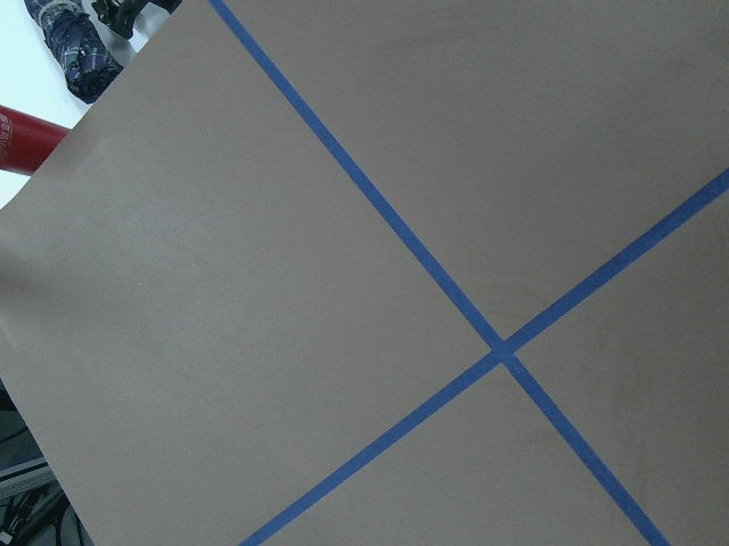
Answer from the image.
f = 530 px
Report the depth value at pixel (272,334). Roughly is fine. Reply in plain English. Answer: 43 centimeters or so.
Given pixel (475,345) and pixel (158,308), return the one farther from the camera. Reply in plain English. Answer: It's pixel (158,308).
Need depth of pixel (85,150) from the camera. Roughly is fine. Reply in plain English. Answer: Roughly 50 centimeters from the viewpoint.
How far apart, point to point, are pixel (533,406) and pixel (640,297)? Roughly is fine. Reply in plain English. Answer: ~10 centimeters
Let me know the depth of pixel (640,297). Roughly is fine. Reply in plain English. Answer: 35 centimeters.
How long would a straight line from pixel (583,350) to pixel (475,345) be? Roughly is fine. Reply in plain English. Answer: About 7 centimeters.
